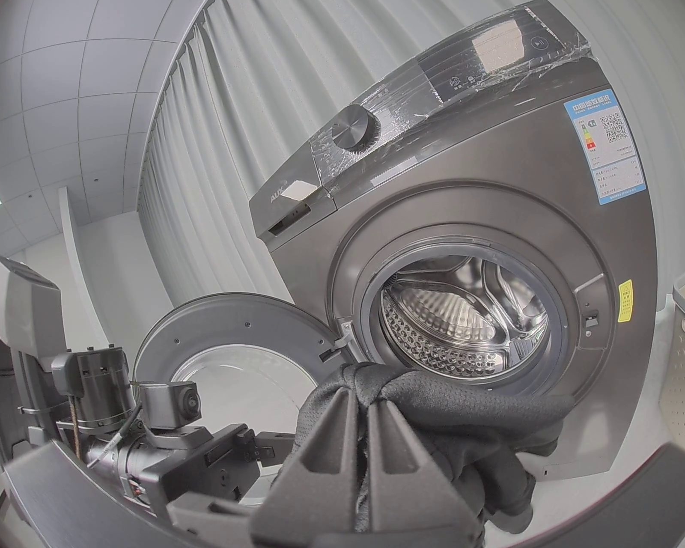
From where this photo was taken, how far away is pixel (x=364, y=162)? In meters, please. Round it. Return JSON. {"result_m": 0.27}
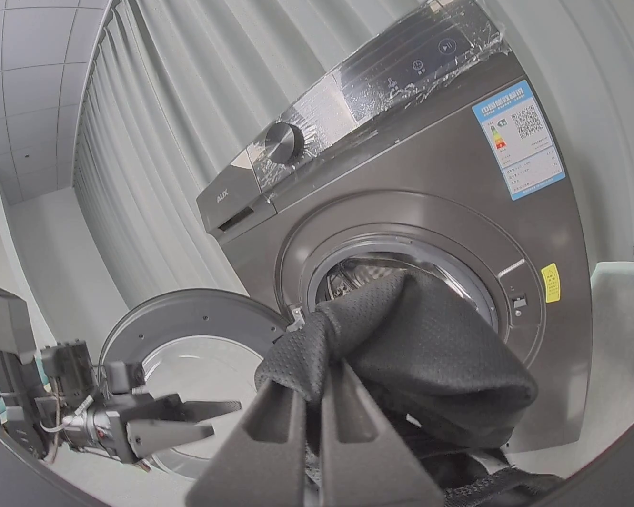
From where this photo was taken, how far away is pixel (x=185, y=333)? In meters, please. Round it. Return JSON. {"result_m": 0.42}
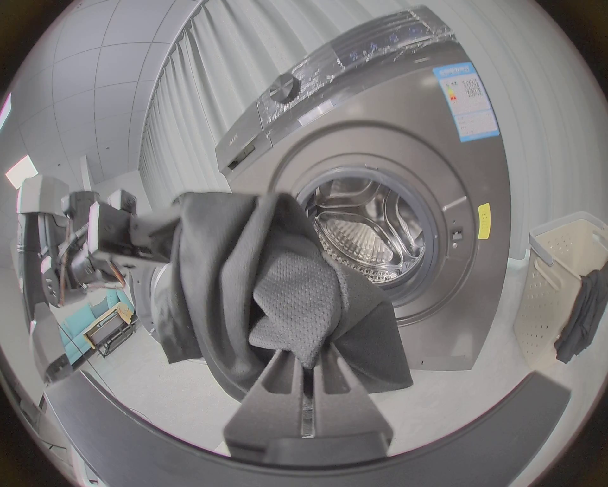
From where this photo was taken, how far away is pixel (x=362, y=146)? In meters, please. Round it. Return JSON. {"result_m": 0.24}
